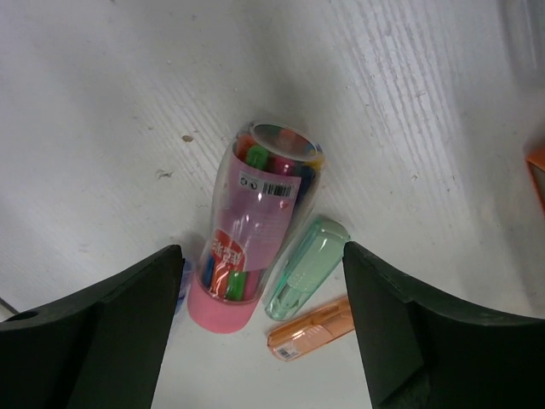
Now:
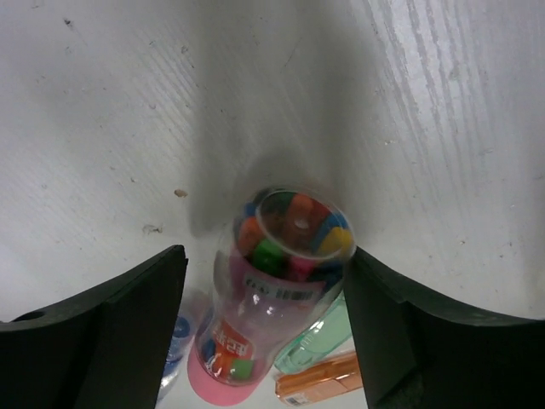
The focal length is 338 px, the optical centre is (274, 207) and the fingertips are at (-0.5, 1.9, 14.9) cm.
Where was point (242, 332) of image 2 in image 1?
[236, 239]
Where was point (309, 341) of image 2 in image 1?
[295, 280]
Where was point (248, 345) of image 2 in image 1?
[241, 253]
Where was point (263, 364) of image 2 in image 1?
[256, 279]
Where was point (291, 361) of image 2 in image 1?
[281, 304]
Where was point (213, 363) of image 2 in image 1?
[212, 282]
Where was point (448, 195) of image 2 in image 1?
[397, 133]
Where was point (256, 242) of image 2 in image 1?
[249, 146]
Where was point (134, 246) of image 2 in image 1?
[146, 192]
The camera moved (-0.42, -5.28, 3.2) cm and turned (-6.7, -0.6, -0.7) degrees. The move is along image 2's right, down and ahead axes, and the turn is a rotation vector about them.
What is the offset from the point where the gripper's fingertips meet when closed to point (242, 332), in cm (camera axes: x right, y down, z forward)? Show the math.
In image 1: (236, 239)
Lens distortion: small
Corrected for the turn = (236, 239) rotated by (6.7, 0.6, 0.7) degrees = (240, 199)
Shift in y = 199 - 332 = -133 px
Pixels from centre = 199 - 207 = -8 px
Depth = (focal length * move down - pixels from centre * move ahead) / shift = (338 * (-5.28) - (-8) * 3.2) / (-133) = (-1784.64 - (-25.6)) / (-133) = -1759.04 / (-133) = 13.2 cm
Right of the camera = (x - centre x) * depth / focal length = (242 - 274) * 13.2 / 338 = -1.2 cm
Down from the camera = (y - centre y) * depth / focal length = (332 - 207) * 13.2 / 338 = 4.9 cm
From the fingertips = (right, down, depth) - fingertips = (-1.2, 4.9, 13.2) - (-0.5, 1.9, 14.9) = (-0.7, 3.0, -1.7) cm
Would the fingertips close on that exact spot? maybe
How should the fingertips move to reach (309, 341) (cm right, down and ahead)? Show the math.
In image 1: (295, 280)
Lens distortion: small
Corrected for the turn = (295, 280) rotated by (6.7, 0.6, 0.7) degrees = (298, 240)
Shift in y = 240 - 341 = -101 px
Pixels from centre = 240 - 207 = 33 px
Depth = (focal length * move down - pixels from centre * move ahead) / shift = (338 * (-5.28) - 33 * 3.2) / (-101) = (-1784.64 - 105.6) / (-101) = -1890.24 / (-101) = 18.7 cm
Right of the camera = (x - centre x) * depth / focal length = (309 - 274) * 18.7 / 338 = 1.9 cm
Down from the camera = (y - centre y) * depth / focal length = (341 - 207) * 18.7 / 338 = 7.4 cm
From the fingertips = (right, down, depth) - fingertips = (1.9, 7.4, 18.7) - (-0.5, 1.9, 14.9) = (2.4, 5.5, 3.8) cm
Would the fingertips close on that exact spot? no
